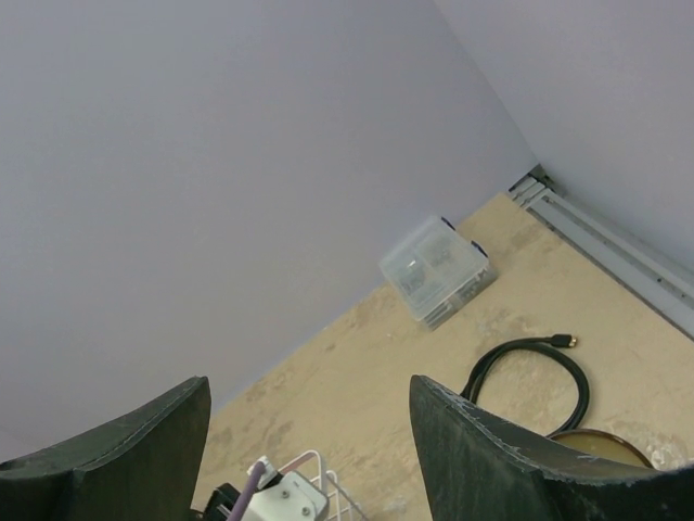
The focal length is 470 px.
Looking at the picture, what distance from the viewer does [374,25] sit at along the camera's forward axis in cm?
70.1

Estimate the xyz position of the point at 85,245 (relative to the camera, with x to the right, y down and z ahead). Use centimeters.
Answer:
(-46.7, -2.6, 80.2)

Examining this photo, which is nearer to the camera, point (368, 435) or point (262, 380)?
point (368, 435)

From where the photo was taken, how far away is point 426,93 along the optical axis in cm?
75.6

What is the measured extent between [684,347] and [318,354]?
1.859ft

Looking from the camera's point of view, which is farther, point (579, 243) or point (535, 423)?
point (579, 243)

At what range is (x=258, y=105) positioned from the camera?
0.732 metres

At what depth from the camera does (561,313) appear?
578 millimetres

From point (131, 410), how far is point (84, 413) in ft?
0.343

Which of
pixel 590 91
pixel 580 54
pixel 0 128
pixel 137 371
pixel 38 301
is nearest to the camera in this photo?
pixel 580 54

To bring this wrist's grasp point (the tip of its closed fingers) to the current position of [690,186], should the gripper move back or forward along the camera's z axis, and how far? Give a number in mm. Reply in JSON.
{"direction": "forward", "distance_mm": 277}

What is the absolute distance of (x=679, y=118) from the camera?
1.206 ft

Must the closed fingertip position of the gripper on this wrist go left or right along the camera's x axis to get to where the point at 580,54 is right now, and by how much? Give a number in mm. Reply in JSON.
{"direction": "right", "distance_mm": 217}

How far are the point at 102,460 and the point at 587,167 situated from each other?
2.201 feet

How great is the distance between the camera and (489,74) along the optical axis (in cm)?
71.7

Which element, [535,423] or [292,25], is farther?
[292,25]

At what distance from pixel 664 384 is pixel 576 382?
0.074 meters

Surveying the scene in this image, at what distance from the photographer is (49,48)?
65.4 centimetres

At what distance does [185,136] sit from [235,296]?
309mm

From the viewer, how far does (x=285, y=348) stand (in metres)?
0.950

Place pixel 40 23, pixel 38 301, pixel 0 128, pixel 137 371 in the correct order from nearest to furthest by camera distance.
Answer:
1. pixel 40 23
2. pixel 0 128
3. pixel 38 301
4. pixel 137 371

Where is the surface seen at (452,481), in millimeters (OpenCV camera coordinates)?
(22, 47, 101)

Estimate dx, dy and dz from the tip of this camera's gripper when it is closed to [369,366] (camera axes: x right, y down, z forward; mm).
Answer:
(46, 130, 604)

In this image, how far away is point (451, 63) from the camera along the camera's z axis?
739 mm

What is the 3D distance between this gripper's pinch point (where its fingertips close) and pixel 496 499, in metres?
0.077

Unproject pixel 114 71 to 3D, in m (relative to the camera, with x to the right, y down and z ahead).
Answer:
(-0.349, -0.284, 0.680)

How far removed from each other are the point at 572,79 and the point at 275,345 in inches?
27.06
